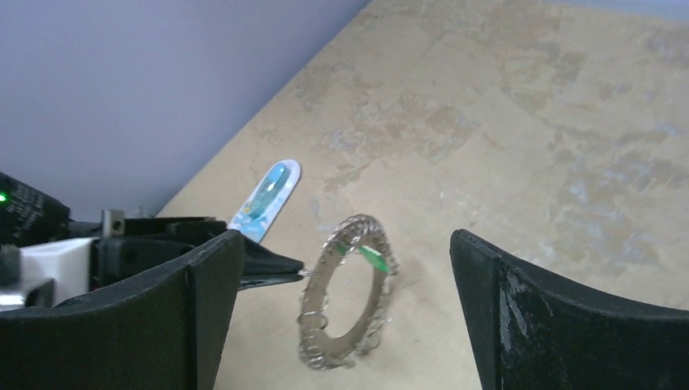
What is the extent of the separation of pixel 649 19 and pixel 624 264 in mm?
310

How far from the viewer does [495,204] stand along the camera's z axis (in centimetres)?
38.6

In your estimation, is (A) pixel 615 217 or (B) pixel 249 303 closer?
(A) pixel 615 217

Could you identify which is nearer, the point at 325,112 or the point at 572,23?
the point at 572,23

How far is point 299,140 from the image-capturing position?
23.11 inches

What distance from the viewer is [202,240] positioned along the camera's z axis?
264mm

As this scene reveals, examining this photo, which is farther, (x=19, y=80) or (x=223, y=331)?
(x=19, y=80)

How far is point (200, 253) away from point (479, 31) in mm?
550

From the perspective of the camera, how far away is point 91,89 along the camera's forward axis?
548 mm

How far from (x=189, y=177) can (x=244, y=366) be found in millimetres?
430

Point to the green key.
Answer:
(373, 257)

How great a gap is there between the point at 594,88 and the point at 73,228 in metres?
0.53

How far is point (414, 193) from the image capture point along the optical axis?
1.437ft

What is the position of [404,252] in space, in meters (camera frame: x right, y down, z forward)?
(0.061, 0.059, 0.407)

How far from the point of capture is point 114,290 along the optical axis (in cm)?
8.4

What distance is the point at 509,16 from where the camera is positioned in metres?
0.51

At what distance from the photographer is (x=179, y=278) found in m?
0.09

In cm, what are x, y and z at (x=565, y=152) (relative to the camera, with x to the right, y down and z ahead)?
(23.1, -5.2, 37.9)
